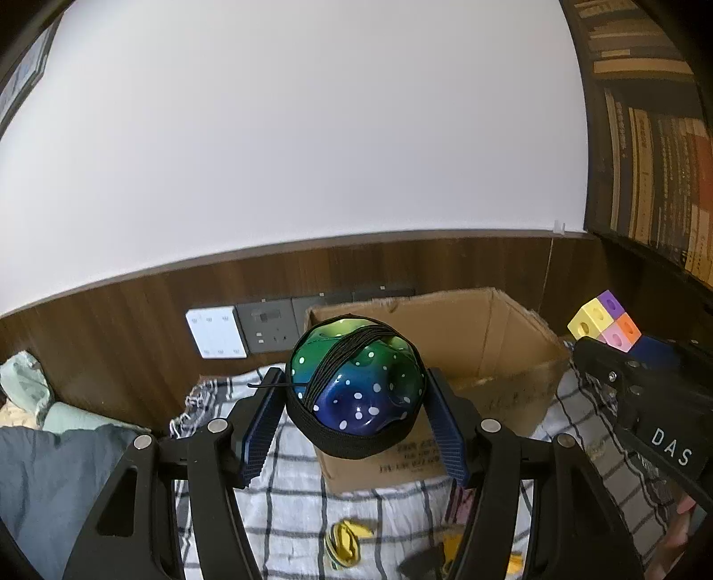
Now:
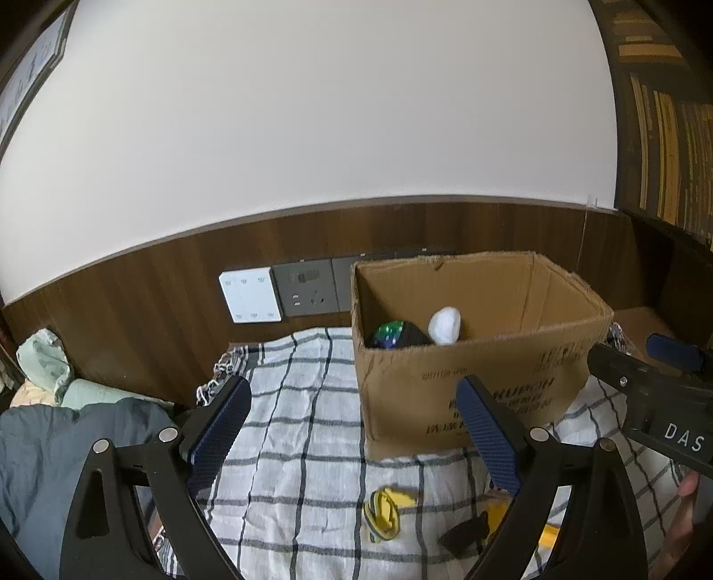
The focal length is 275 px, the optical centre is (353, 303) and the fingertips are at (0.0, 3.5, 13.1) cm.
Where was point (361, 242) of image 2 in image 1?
[320, 281]
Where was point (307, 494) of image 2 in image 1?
[273, 525]
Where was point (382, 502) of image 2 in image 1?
[342, 533]
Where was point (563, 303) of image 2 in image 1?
[522, 342]
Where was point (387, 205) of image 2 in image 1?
[344, 246]
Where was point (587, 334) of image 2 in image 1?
[542, 377]
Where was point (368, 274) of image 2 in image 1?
[323, 319]
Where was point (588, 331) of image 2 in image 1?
[543, 373]
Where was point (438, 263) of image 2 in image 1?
[392, 306]
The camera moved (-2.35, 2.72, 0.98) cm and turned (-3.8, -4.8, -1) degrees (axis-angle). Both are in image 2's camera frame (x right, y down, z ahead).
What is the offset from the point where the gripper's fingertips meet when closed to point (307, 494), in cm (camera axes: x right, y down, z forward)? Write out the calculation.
Match in image 1: (273, 525)
Lens distortion: too large to triangulate
Depth ~ 21.7 cm
Right of the camera ~ -4.5 cm
Down from the camera ~ 18.5 cm
Offset = (right, down, depth) - fingertips = (-4.5, 18.5, 21.7) - (0.0, 3.5, 13.1) = (-4.5, 15.0, 8.6) cm
If I closed now, would that point be between the fingertips? no
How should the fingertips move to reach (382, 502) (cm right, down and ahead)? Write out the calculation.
Match in image 1: (342, 533)
Lens distortion: too large to triangulate
Depth ~ 19.8 cm
Right of the camera ~ 2.6 cm
Down from the camera ~ 17.9 cm
Offset = (right, down, depth) - fingertips = (2.6, 17.9, 19.8) - (0.0, 3.5, 13.1) = (2.6, 14.4, 6.7) cm
If I closed now, would that point be between the fingertips? no
